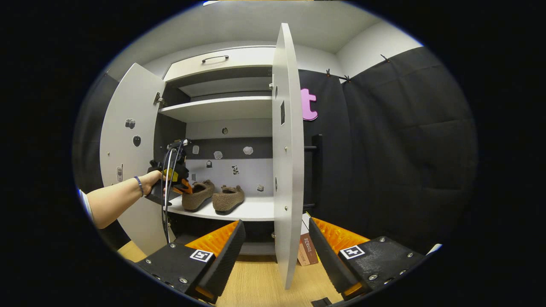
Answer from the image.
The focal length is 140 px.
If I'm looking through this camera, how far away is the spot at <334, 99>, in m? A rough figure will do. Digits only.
0.97
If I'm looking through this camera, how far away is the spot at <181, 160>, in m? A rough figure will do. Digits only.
0.41
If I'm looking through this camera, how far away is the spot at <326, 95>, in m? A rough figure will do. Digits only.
0.97
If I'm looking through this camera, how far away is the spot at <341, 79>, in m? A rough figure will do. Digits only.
1.03
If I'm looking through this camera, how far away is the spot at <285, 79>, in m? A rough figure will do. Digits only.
0.19
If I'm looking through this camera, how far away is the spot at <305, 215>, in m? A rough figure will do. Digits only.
0.60
